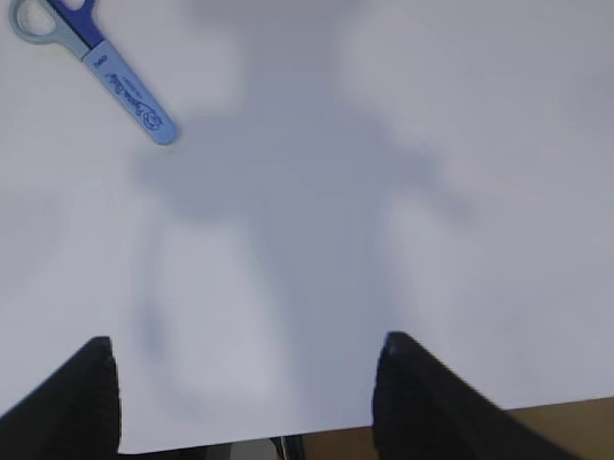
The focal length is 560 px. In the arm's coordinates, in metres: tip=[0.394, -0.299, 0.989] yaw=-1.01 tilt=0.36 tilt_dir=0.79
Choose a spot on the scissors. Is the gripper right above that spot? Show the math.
Scissors: pixel (75, 31)
Where the gripper would land: (266, 251)
Gap right in the picture ≈ -0.110 m
Gap up in the picture ≈ 0.125 m
Picture right, in the arm's axes = (cos(yaw), sin(yaw)) = (cos(-1.01), sin(-1.01)) = (0.532, -0.847)
Picture up, in the arm's axes = (-sin(yaw), cos(yaw)) = (0.847, 0.532)
Move = gap right × picture right + gap up × picture up = -0.110 × (0.532, -0.847) + 0.125 × (0.847, 0.532) = (0.047, 0.160) m
Target = tip + move = (0.394, -0.299) + (0.047, 0.160) = (0.441, -0.139) m
Length of the move = √(0.047² + 0.160²) = 0.167 m
Lined up (within 0.02 m)? 0.167 ≥ 0.02, so no
